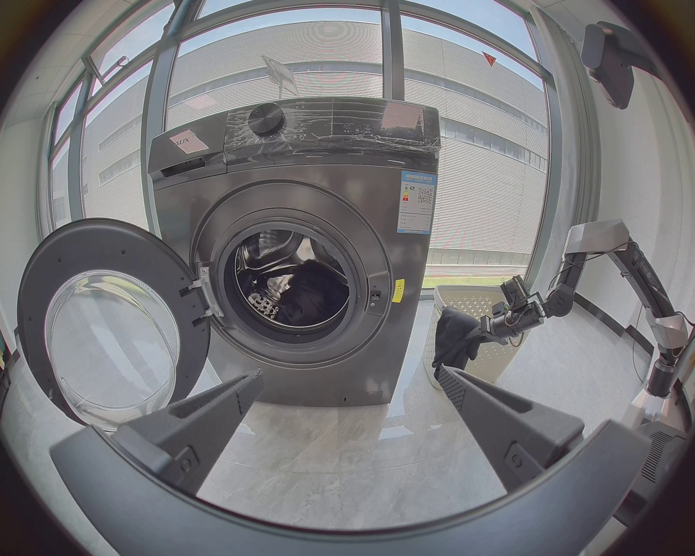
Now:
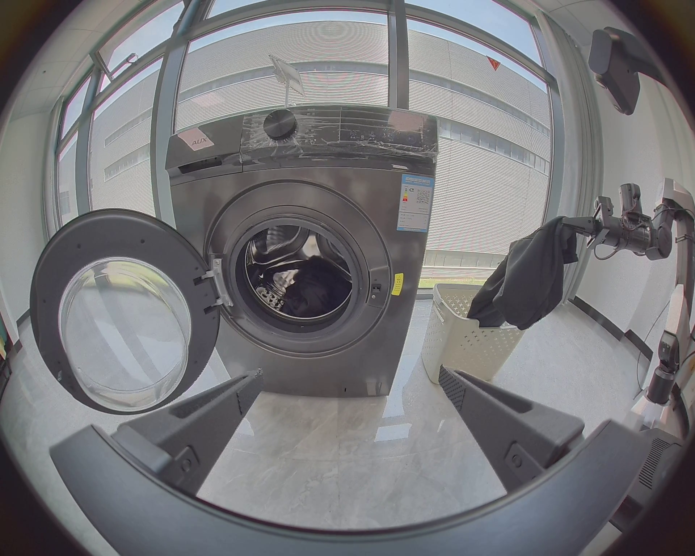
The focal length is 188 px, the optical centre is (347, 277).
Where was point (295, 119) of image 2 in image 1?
[283, 113]
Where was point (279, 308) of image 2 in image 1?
[273, 316]
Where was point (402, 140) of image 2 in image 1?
[401, 133]
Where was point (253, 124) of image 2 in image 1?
[238, 120]
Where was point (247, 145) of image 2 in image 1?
[231, 143]
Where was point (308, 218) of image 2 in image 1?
[300, 222]
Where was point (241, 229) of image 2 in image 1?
[229, 235]
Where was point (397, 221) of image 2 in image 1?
[397, 223]
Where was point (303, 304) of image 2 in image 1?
[298, 312]
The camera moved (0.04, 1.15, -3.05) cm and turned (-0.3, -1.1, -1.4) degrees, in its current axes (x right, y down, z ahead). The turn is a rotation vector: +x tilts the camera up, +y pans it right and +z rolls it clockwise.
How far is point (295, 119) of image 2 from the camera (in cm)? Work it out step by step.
In image 1: (283, 113)
Lens distortion: too large to triangulate
Depth by eye ≈ 27.0 cm
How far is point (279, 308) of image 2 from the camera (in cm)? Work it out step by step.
In image 1: (273, 316)
Lens distortion: small
Corrected for the turn = (273, 316) rotated by (0.3, 1.1, 1.4) degrees = (276, 313)
Shift in y = 313 − 308 = 5 px, too small to triangulate
Depth by eye ≈ 55.4 cm
